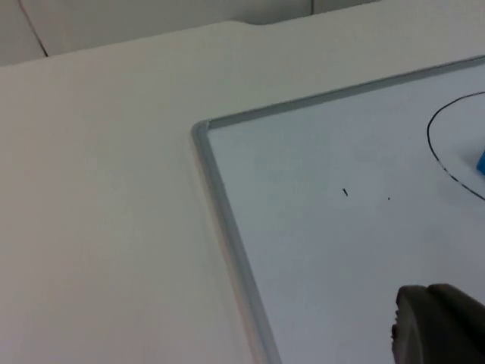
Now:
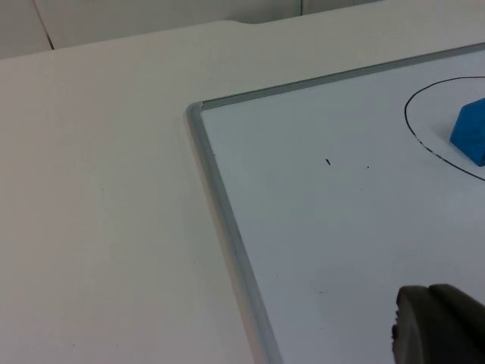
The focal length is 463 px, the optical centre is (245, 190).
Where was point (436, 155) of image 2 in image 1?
[462, 185]
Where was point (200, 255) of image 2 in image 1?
[208, 304]
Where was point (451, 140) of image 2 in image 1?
[478, 167]
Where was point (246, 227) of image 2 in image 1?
[258, 270]
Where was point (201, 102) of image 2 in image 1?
[208, 122]
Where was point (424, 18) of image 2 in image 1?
[447, 19]
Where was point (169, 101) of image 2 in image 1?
[172, 119]
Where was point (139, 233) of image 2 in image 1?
[142, 278]
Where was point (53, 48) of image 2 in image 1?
[47, 55]
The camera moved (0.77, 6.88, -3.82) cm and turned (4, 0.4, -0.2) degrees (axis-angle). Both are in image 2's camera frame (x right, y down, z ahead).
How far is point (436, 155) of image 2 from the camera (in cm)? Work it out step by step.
In image 1: (462, 185)
Lens distortion: small
Corrected for the turn = (462, 185) rotated by (-4, -0.4, 0.2) degrees = (458, 218)
Shift in y = 218 - 155 = 63 px
Pixels from centre = 218 - 190 = 28 px
Depth = (focal length * move down - pixels from centre * move ahead) / shift = (463 * 6.88 - 28 * (-3.82)) / 63 = (3185.44 - (-106.96)) / 63 = 3292.4 / 63 = 52.3 cm
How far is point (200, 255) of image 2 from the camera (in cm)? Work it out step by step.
In image 1: (208, 304)
Lens distortion: small
Corrected for the turn = (208, 304) rotated by (-4, -0.4, 0.2) degrees = (204, 339)
Shift in y = 339 - 255 = 84 px
Pixels from centre = 339 - 190 = 149 px
Depth = (focal length * move down - pixels from centre * move ahead) / shift = (463 * 6.88 - 149 * (-3.82)) / 84 = (3185.44 - (-569.18)) / 84 = 3754.62 / 84 = 44.7 cm
